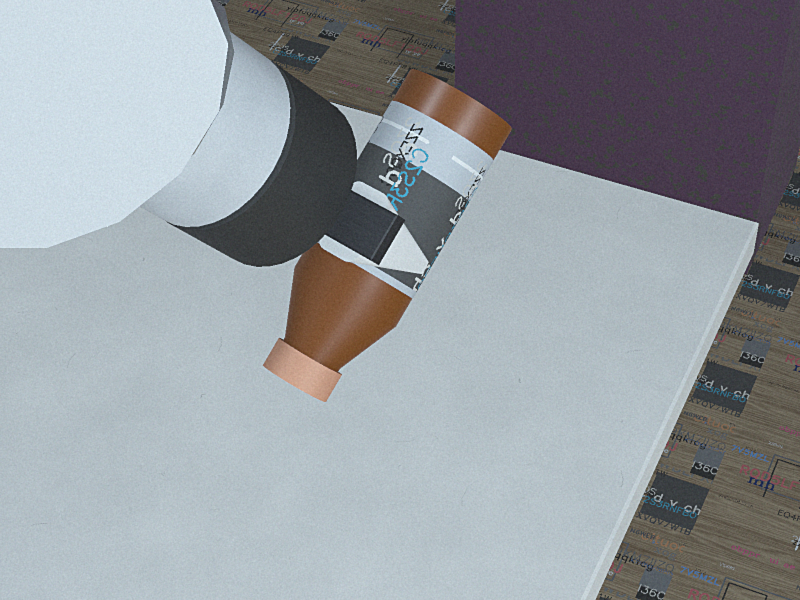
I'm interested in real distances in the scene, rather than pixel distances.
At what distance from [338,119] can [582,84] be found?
5.235ft

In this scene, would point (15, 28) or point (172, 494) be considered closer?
point (15, 28)

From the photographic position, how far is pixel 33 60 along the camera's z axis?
1.665ft

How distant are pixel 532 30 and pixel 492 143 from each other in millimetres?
1511

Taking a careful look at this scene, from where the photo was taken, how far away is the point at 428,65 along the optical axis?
8.668 feet

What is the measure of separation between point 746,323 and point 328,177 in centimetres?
168.3

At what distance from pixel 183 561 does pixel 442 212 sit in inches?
13.12

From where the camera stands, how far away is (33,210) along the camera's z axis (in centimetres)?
54.3

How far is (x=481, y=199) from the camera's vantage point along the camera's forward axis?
3.822 feet

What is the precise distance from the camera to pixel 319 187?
64.3 cm

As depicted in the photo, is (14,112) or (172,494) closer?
(14,112)

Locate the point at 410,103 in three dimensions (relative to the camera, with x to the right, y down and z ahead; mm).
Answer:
(4, -78, 714)

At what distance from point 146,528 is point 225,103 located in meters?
0.434

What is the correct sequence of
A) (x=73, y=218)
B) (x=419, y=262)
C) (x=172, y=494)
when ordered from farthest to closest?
(x=172, y=494) → (x=419, y=262) → (x=73, y=218)

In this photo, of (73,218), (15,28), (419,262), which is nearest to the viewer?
(15,28)

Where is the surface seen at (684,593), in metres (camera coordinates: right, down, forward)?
(0.314, 0.324, 1.973)

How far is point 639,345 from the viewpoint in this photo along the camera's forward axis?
1.072m

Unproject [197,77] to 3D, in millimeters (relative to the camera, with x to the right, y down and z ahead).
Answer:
(-61, -67, 540)

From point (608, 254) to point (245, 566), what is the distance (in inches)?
12.67

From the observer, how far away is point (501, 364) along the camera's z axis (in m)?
1.062

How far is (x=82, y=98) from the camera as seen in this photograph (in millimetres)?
525

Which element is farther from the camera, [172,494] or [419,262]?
[172,494]

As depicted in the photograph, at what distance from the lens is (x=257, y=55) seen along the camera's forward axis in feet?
2.057
